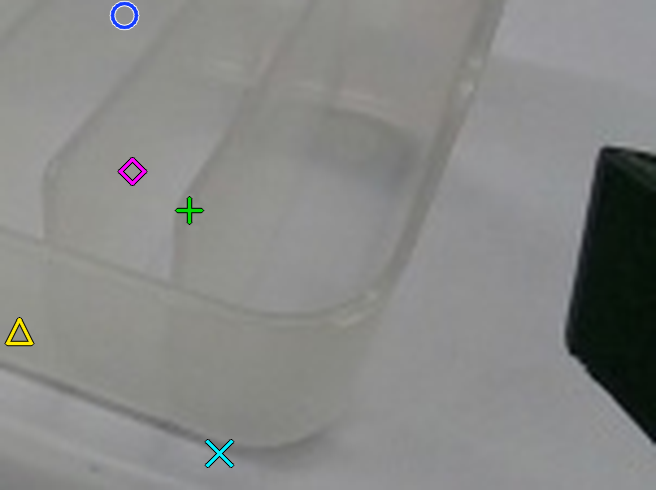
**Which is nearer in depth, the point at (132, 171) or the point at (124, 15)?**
point at (132, 171)

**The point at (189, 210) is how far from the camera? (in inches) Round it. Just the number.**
6

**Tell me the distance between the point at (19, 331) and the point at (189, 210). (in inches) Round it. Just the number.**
2

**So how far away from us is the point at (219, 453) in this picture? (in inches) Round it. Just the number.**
8

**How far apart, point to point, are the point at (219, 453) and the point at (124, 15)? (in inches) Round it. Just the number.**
5

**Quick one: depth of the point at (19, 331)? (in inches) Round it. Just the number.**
7

